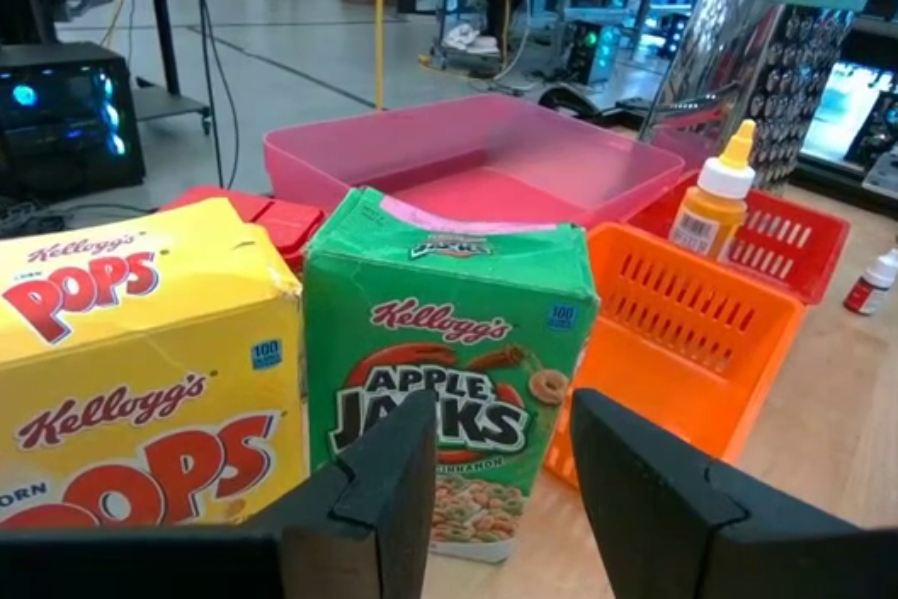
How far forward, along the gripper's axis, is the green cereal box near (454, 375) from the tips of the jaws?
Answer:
around 3.6 cm
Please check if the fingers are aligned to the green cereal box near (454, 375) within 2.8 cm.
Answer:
yes
